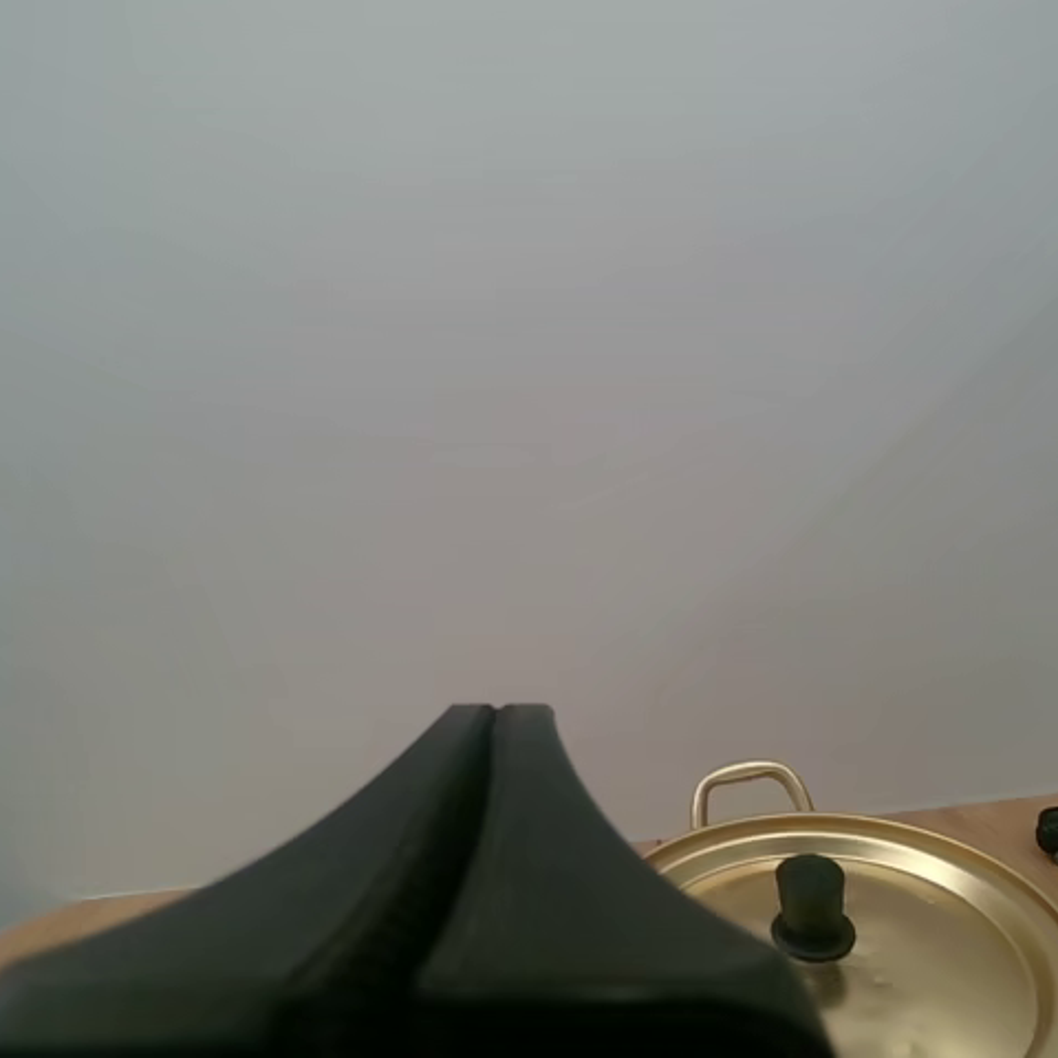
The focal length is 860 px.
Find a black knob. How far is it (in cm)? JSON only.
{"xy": [812, 931], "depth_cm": 28.3}
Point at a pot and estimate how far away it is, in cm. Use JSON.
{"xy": [931, 953], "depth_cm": 28.3}
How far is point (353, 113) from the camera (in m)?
0.43
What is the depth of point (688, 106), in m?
0.43
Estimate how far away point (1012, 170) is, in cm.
43.9
